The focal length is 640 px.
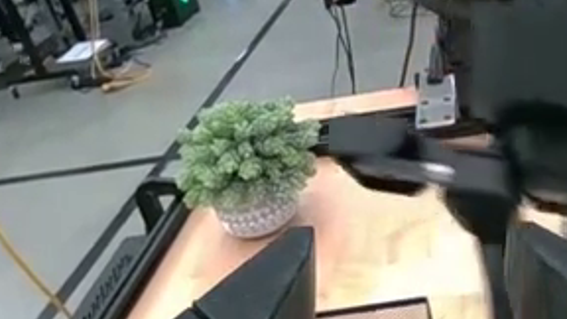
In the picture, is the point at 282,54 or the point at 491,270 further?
the point at 282,54

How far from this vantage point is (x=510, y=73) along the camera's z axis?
0.641 ft

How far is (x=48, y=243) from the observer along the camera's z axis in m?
2.765

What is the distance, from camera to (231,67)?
414.8 centimetres

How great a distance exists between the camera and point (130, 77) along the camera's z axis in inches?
177.53

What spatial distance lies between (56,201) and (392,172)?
3.041 metres

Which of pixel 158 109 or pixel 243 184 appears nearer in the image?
pixel 243 184

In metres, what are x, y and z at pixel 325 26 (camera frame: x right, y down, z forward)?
(0.299, -0.920, 4.373)

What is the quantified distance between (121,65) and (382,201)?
14.482ft

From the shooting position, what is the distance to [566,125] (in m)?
0.207

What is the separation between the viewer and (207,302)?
77 millimetres

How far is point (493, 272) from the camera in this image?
23.2cm

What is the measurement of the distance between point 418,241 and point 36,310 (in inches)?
79.86

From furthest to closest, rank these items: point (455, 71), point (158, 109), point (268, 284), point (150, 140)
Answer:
point (158, 109), point (150, 140), point (455, 71), point (268, 284)

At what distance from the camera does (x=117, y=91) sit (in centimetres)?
433.3

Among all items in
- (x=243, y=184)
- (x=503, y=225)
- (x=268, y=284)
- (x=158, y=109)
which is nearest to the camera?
(x=268, y=284)

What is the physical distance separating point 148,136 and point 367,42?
1.371 meters

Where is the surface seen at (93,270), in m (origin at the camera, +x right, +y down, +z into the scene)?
(-0.697, 0.410, 2.468)

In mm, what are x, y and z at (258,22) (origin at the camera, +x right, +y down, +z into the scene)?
(-181, -1063, 4953)

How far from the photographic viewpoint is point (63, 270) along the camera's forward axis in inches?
99.74

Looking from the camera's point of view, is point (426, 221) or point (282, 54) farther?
point (282, 54)

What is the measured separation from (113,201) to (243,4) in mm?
2933
